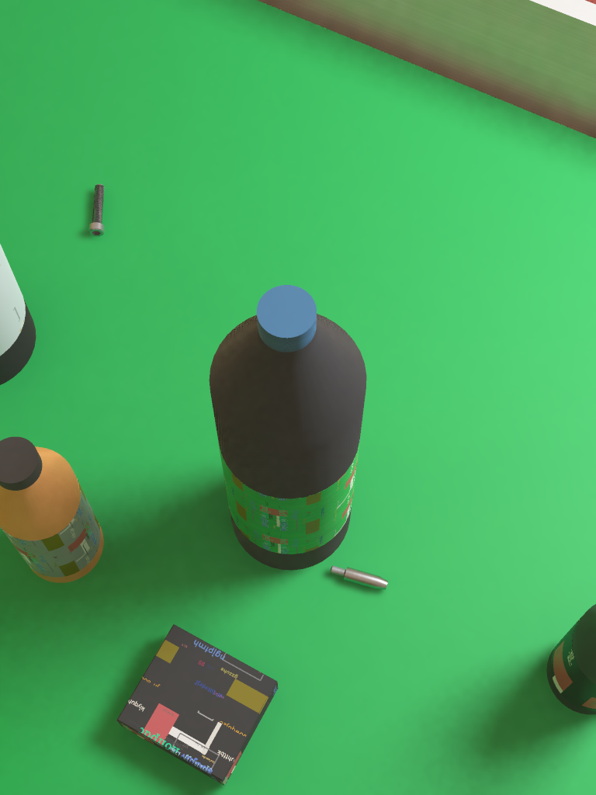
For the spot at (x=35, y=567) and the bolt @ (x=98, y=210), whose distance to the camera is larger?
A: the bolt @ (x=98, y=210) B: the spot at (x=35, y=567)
A
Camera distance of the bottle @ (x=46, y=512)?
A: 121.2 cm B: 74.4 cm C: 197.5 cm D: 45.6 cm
B
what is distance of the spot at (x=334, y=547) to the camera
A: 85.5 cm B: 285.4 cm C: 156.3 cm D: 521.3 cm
A
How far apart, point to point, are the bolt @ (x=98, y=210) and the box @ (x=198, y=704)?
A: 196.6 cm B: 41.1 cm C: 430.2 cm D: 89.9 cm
B
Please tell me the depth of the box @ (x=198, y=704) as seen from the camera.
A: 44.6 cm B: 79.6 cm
B
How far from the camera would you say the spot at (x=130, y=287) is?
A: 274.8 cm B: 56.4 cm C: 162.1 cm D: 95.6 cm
D
